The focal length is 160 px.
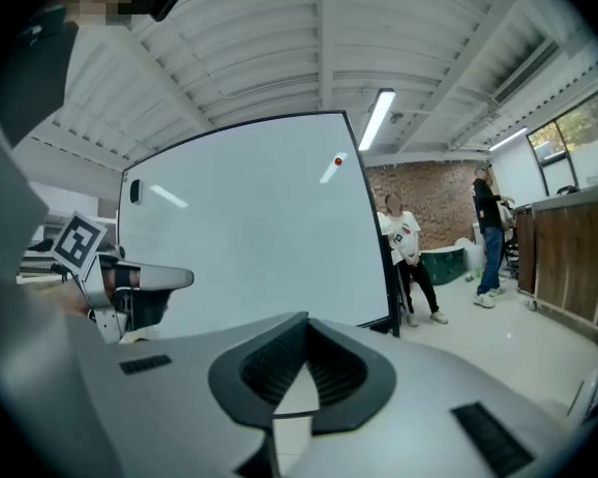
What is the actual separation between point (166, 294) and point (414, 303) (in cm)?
281.3

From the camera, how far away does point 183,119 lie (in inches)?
55.74

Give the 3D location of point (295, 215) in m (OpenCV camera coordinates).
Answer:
(-0.013, -0.083, 0.550)

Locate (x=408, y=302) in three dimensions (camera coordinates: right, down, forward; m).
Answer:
(1.330, 0.799, 1.613)

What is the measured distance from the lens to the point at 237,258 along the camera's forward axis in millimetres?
540

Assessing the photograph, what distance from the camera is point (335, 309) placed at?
535 mm

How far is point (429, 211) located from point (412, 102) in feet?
7.041

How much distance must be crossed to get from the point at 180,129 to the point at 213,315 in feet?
7.877

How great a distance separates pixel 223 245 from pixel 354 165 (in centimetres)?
58.2

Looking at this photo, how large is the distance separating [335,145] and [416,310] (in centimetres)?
239.4

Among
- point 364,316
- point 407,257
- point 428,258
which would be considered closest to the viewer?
point 364,316

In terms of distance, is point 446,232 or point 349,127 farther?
point 446,232

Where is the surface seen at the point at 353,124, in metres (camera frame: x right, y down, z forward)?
(0.878, -1.872, 2.113)

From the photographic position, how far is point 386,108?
1278mm

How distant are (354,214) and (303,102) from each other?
1994 millimetres

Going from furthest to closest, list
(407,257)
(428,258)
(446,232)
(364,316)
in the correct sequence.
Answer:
(446,232) → (428,258) → (407,257) → (364,316)

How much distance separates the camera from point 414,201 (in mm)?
2688

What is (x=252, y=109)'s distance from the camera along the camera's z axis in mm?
1601

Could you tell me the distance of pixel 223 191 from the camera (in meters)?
0.551

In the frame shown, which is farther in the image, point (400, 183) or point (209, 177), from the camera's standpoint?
point (400, 183)

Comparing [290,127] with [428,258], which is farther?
[428,258]

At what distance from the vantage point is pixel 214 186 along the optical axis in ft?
1.810

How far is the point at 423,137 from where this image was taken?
231.4 cm
